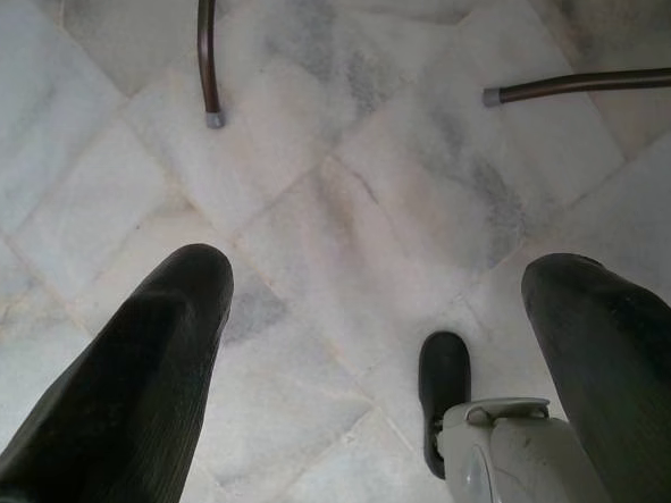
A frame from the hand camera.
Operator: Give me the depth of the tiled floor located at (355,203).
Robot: 26.1 inches
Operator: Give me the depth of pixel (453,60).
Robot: 25.9 inches
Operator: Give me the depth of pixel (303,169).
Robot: 26.5 inches
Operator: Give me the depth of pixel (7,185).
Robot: 28.2 inches
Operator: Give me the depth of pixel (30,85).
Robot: 28.4 inches
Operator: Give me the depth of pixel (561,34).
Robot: 25.5 inches
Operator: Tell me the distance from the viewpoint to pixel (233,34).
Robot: 27.2 inches
